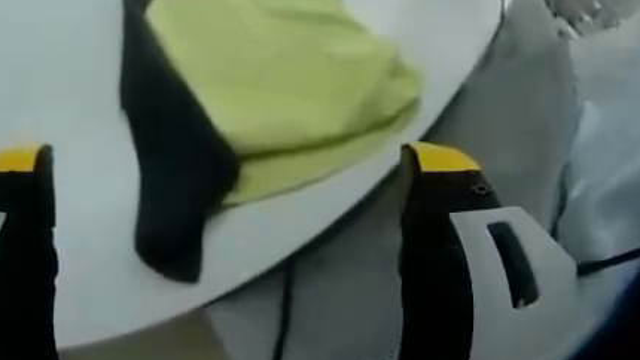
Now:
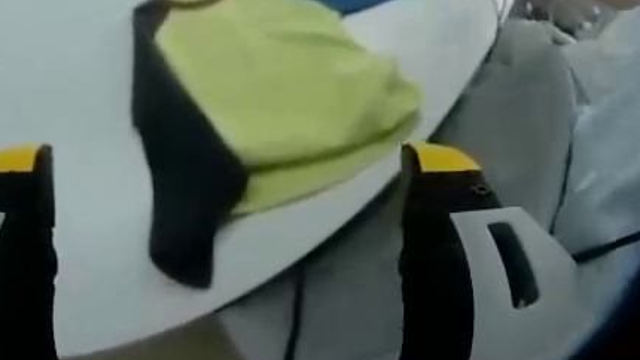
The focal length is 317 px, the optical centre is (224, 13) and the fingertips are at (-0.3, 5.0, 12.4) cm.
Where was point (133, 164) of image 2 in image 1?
[121, 148]
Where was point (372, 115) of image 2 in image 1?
[373, 101]
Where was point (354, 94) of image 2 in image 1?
[354, 79]
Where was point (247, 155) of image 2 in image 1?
[239, 142]
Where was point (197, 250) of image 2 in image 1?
[185, 243]
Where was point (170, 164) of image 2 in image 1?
[159, 150]
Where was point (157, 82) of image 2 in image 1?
[146, 61]
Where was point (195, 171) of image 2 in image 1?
[185, 158]
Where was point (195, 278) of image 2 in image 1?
[183, 272]
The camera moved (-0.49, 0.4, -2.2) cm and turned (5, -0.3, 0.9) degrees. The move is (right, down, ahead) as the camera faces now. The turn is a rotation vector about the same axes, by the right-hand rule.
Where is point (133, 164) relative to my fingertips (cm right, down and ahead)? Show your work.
Same point in image 1: (121, 148)
Lens distortion: too large to triangulate
Depth by eye ≈ 29.0 cm
Right of the camera ≈ -9.4 cm
Down from the camera ≈ 15.5 cm
Offset = (right, down, depth) − fingertips = (-9.4, 15.5, 29.0) − (-0.3, 5.0, 12.4) = (-9.1, 10.5, 16.6) cm
Between the fingers? no
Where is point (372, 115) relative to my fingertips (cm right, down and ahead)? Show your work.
Same point in image 1: (373, 101)
Lens distortion: too large to triangulate
Depth by eye ≈ 30.8 cm
Right of the camera ≈ 16.3 cm
Down from the camera ≈ 11.2 cm
Offset = (right, down, depth) − fingertips = (16.3, 11.2, 30.8) − (-0.3, 5.0, 12.4) = (16.6, 6.2, 18.4) cm
Between the fingers? no
